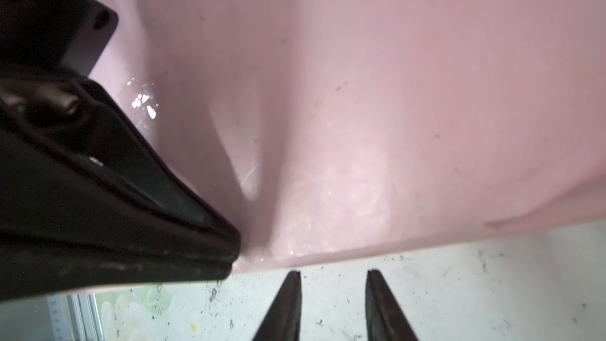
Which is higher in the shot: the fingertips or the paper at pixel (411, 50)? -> the paper at pixel (411, 50)
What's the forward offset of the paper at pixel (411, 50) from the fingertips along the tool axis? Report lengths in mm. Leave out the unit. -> 7
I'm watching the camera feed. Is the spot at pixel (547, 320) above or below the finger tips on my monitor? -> below
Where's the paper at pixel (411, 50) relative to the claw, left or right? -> right
